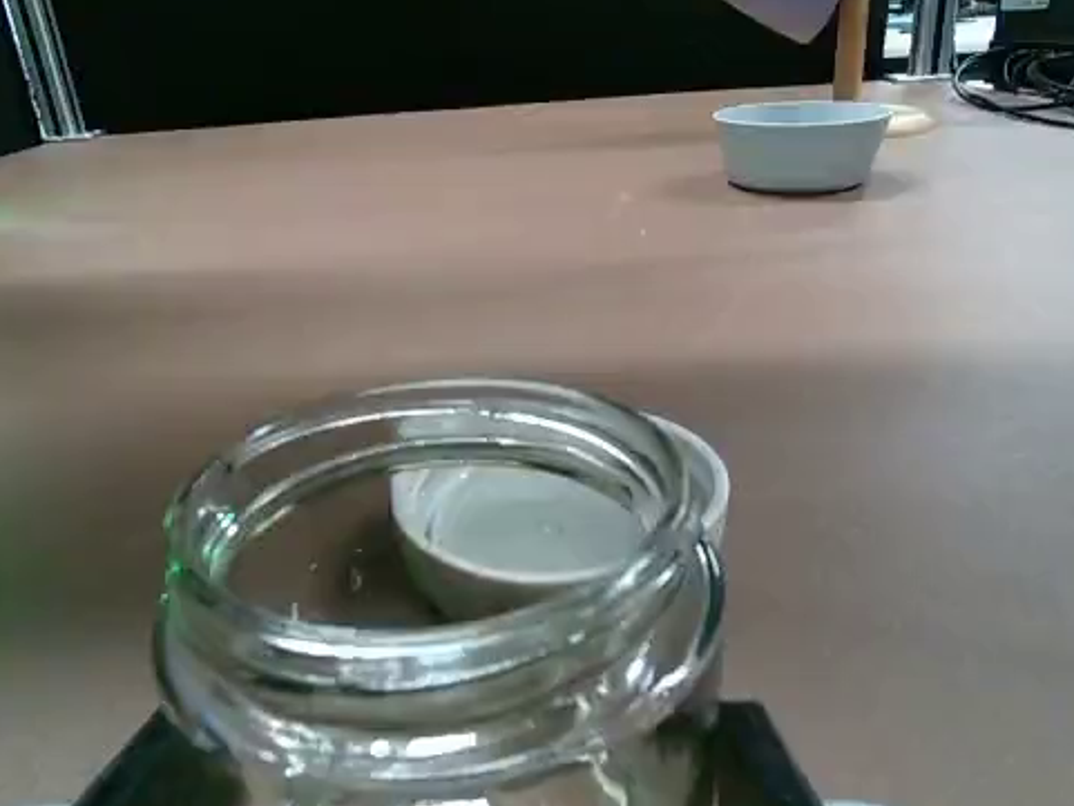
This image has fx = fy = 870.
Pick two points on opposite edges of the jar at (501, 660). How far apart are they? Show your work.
Real size ≈ 8.6 cm
Edges: (157, 660), (715, 660)
Size in the image = 715 - 157 = 558 px
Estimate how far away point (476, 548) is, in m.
0.179
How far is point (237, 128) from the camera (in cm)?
112.1
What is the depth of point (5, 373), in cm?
37.2
